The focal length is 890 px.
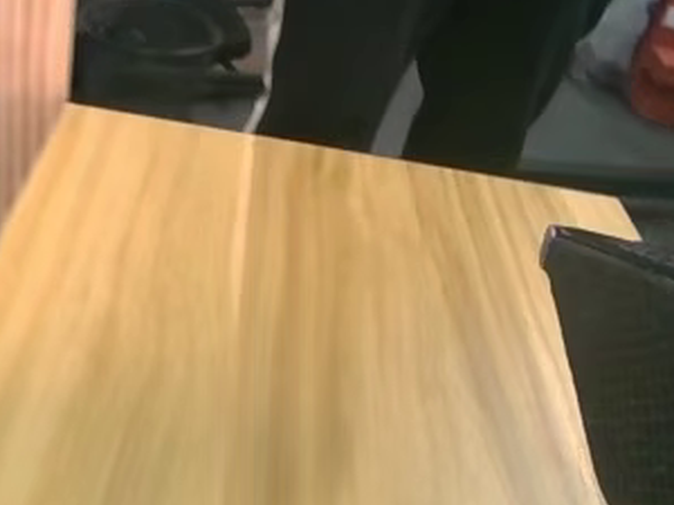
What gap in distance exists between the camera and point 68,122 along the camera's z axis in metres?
0.502

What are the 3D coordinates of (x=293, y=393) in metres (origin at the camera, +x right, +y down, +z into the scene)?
(-0.019, 0.057, 0.363)

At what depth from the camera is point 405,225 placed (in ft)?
1.575

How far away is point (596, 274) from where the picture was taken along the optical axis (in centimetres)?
10.1

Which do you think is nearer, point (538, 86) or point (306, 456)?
point (306, 456)

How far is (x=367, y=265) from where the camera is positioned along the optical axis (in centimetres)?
44.6

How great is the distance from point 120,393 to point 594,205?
0.952 feet

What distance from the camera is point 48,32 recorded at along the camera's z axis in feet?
1.653

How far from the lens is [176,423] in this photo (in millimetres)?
339

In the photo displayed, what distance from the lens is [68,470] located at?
1.016 ft

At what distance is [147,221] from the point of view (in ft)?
1.438

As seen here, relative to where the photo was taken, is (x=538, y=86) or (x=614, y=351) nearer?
(x=614, y=351)

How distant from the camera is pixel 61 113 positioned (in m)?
0.513

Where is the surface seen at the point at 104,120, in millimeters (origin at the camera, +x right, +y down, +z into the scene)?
(-139, -79, 511)

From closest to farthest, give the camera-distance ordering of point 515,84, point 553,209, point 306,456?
1. point 306,456
2. point 553,209
3. point 515,84

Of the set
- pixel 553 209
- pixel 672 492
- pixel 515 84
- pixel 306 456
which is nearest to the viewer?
pixel 672 492

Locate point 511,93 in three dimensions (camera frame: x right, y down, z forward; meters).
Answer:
(0.166, -0.156, 0.884)

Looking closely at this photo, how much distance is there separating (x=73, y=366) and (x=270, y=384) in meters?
0.080

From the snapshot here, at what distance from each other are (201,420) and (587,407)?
0.257 metres

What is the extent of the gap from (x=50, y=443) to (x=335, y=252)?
0.183 meters

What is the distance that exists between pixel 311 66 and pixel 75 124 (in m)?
0.357

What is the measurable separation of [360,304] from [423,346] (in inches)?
1.48

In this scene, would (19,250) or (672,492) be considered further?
(19,250)
